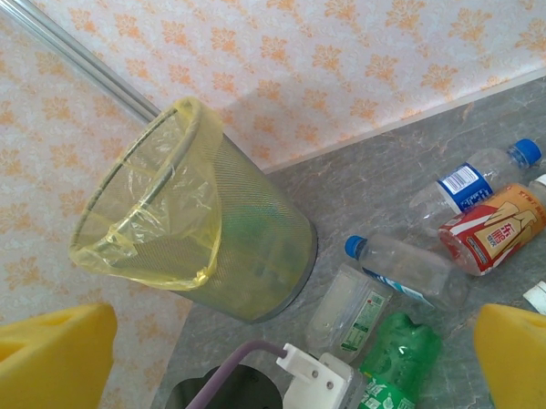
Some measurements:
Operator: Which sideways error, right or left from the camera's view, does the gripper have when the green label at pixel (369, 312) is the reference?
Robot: left
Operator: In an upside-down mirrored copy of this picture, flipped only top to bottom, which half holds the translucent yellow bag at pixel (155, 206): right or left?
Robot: left
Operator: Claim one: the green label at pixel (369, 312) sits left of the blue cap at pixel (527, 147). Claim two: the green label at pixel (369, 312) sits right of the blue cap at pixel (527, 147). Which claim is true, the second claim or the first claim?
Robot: the first claim
